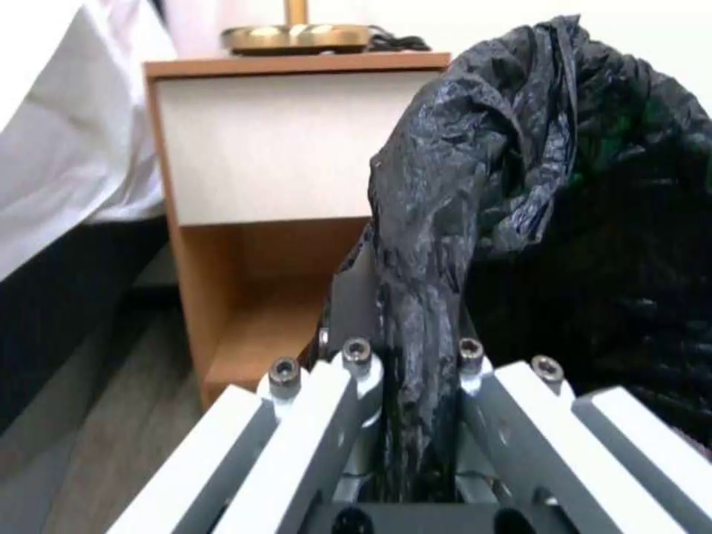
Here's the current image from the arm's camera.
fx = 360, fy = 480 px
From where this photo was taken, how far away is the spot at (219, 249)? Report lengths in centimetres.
67.1 cm
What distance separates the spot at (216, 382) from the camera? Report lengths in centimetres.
60.1 cm
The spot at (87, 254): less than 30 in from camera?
yes
